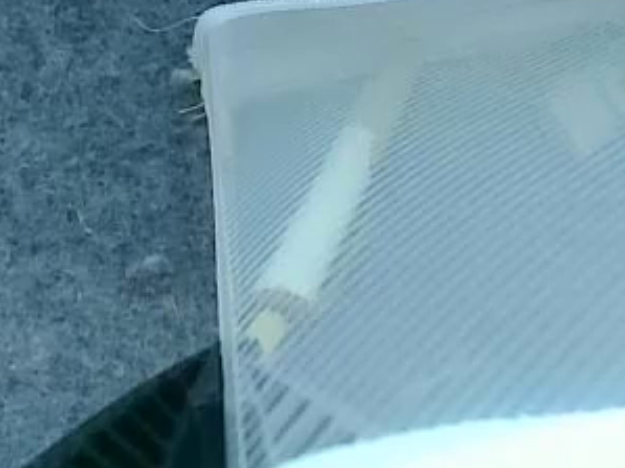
- How far are the spot at pixel column 557, row 67 and the spot at pixel column 427, row 90 from each other in cm? No need to be exact.
- around 3 cm
- For this photo, is the spot at pixel column 427, row 90 or the spot at pixel column 136, row 101 closer to the camera?
- the spot at pixel column 427, row 90
- depth of the spot at pixel column 557, row 67
(in cm) No need to be exact.
- around 24 cm
- Which has the lower depth value, the spot at pixel column 161, row 387 or the spot at pixel column 615, row 21?
- the spot at pixel column 161, row 387
- How far away does the spot at pixel column 210, row 32 sit from the point where this was shot in cm? No need to be exact.
- around 27 cm
- Is the spot at pixel column 481, row 69 less than 45 cm away from where the picture was taken?
- yes
